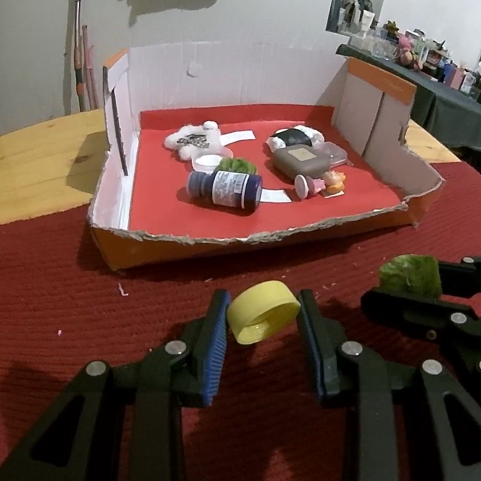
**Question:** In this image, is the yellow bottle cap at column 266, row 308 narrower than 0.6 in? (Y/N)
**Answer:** N

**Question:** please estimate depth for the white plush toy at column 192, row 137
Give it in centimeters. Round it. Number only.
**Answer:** 27

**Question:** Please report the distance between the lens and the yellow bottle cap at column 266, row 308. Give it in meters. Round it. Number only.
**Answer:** 0.10

